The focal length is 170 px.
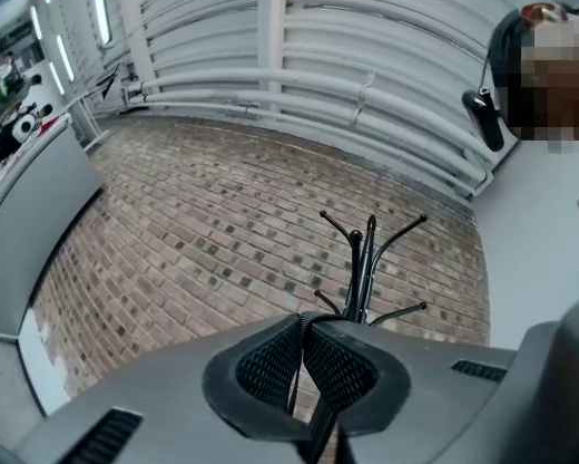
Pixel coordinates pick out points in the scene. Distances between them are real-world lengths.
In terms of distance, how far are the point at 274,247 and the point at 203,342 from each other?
64.2cm

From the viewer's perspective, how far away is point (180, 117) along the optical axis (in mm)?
1446

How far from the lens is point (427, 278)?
645mm

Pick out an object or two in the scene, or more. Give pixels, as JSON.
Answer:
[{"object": "coat rack", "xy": [362, 261]}]

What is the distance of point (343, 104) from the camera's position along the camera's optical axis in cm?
98.0

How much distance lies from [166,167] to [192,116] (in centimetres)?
91.8

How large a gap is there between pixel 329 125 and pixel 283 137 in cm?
35.5

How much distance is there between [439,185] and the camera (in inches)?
40.24

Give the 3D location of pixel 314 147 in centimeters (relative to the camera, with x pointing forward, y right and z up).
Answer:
(113.8, 17.8, 61.4)

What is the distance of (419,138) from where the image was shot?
0.791 meters

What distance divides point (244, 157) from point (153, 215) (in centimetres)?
64.9

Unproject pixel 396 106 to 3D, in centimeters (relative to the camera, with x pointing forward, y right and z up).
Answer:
(71.7, 60.1, 71.9)

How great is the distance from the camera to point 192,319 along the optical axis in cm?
54.2

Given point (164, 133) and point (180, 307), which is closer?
point (180, 307)

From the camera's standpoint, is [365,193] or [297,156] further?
[297,156]

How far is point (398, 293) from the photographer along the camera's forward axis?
61.1 centimetres

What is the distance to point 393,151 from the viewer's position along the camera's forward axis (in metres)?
0.941

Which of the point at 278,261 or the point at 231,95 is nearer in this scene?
the point at 278,261
